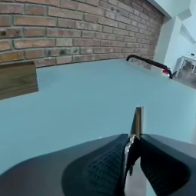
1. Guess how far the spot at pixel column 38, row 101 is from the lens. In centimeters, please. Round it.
44 centimeters, roughly.
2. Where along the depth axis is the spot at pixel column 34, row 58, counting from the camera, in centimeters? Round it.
It's roughly 64 centimeters from the lens.
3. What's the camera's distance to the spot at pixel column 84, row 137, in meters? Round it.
Close to 0.33 meters.
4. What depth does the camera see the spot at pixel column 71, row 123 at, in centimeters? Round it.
37 centimeters from the camera.
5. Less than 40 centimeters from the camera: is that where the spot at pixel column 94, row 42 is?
no
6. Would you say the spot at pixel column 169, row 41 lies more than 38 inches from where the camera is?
yes
